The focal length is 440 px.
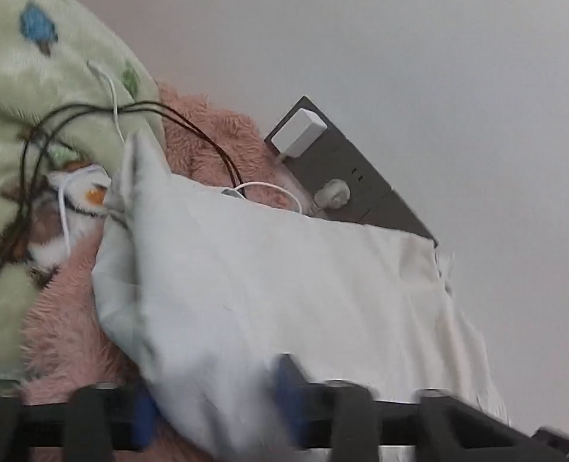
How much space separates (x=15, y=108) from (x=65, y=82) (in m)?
0.06

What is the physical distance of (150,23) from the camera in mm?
703

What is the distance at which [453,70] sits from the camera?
1.668ft

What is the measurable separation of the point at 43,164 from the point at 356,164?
0.37 metres

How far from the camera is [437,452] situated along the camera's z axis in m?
0.07

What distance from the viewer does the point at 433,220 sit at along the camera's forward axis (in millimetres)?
533

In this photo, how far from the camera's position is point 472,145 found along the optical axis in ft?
1.66

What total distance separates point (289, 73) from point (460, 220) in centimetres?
31.0

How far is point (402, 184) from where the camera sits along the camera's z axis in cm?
55.0

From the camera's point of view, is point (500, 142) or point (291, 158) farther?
point (291, 158)

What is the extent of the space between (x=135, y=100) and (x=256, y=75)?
22.3cm

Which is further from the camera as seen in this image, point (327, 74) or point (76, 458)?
point (327, 74)

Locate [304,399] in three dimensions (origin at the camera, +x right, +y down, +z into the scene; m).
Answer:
(0.006, 0.041, 0.101)

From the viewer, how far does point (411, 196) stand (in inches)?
21.45

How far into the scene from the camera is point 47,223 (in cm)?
29.6

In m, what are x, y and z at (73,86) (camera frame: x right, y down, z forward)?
(-0.191, -0.138, 0.358)

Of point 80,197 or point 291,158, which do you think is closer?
point 80,197
